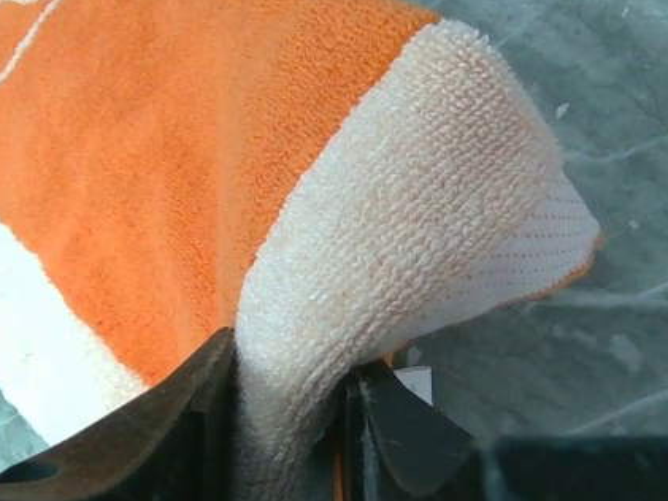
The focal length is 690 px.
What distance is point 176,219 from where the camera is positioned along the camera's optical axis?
211 mm

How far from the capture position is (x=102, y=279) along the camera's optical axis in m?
0.23

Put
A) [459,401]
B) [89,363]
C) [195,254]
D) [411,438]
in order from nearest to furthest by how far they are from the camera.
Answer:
1. [411,438]
2. [459,401]
3. [195,254]
4. [89,363]

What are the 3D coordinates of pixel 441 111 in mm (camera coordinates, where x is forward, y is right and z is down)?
(122, 19, -24)

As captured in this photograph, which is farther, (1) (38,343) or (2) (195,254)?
(1) (38,343)

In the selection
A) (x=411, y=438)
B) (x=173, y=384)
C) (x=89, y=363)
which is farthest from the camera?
(x=89, y=363)

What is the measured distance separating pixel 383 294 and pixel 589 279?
7.3 cm

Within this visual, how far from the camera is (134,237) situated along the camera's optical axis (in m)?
0.22

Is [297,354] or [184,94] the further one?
[184,94]

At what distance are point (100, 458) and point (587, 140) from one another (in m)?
0.14

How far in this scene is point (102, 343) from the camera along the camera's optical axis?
8.93 inches

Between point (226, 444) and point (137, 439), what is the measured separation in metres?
0.03

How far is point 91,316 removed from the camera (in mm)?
231

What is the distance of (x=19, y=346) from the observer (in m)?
0.25

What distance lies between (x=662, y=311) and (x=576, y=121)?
2.01 inches

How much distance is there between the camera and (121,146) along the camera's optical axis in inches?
9.04

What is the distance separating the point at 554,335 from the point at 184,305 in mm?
105

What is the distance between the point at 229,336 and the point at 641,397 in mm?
96

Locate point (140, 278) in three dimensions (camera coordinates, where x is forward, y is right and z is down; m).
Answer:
(0.219, -0.062, 0.009)

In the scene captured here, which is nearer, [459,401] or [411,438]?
[411,438]

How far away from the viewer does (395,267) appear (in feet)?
0.39

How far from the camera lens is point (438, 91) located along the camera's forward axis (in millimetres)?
123

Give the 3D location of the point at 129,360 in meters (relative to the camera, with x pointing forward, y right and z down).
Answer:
(0.220, -0.066, 0.036)
